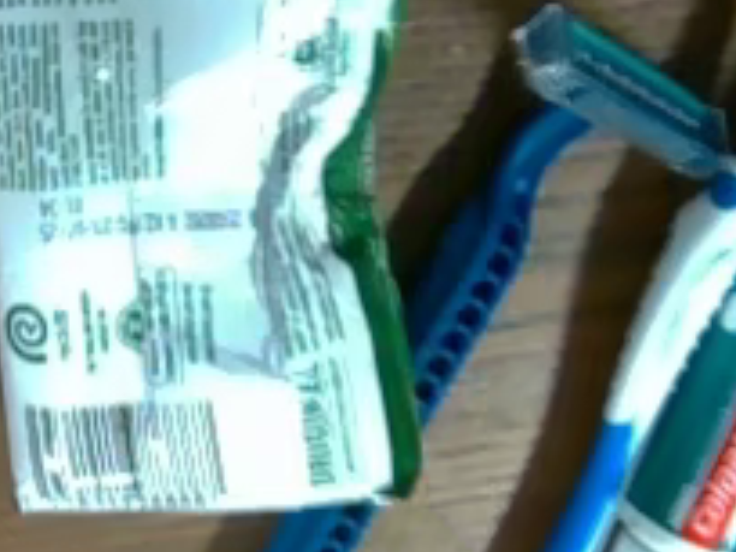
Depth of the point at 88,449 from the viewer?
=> The point at 88,449 sits about 15.0 centimeters away.
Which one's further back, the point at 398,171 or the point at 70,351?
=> Looks like the point at 398,171.
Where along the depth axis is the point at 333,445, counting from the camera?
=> Roughly 15.2 centimeters.
